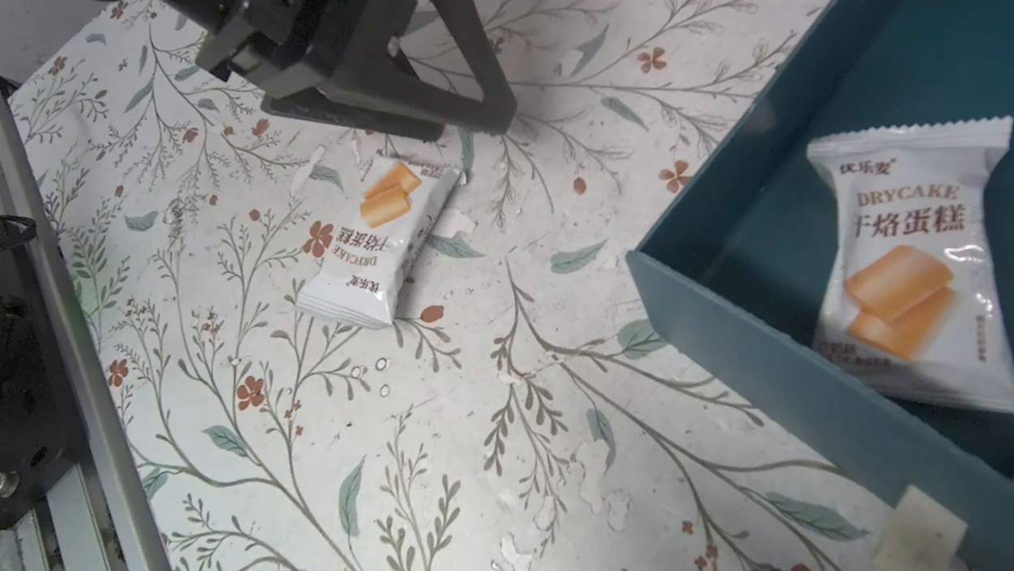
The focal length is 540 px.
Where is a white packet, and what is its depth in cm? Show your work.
Pixel: (910, 329)
Opposite edges: (908, 127), (921, 402)
Size in the image = √((921 − 908)² + (402 − 127)²) = 275 px
Real size ≈ 8.4 cm
Distance from the camera = focal length × real size / size in the image = 540 × 8.4 / 275 = 16.5 cm
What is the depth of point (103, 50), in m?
0.43
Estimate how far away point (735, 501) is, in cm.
18.2
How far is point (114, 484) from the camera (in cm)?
26.3
